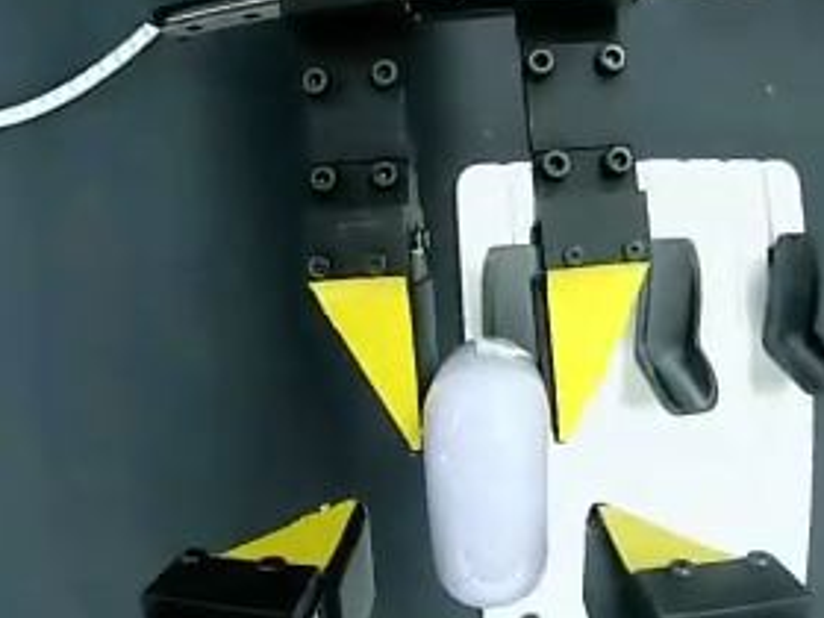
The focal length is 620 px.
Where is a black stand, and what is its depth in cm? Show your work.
Location: (672, 328)
Opposite edges: (656, 239), (682, 414)
Size in the image = sqrt((682 - 656)^2 + (414 - 239)^2) = 177 px
Real size: about 6.7 cm
Depth = focal length * real size / size in the image = 620 * 6.7 / 177 = 23.5 cm
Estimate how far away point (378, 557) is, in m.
0.249
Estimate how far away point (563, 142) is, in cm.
11.5
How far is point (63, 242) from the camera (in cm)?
25.1
